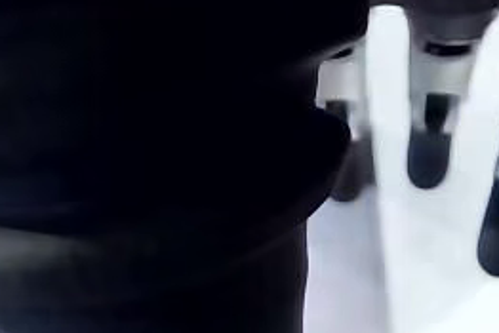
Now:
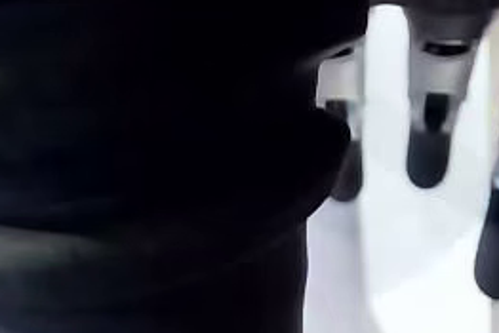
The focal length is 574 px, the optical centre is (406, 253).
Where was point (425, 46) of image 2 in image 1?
on the gripper
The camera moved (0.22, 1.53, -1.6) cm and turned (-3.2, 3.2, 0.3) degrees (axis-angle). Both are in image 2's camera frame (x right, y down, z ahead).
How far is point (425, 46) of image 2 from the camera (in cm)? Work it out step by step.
In image 1: it moves with the camera, so can't triangulate
Estimated depth: about 13.3 cm
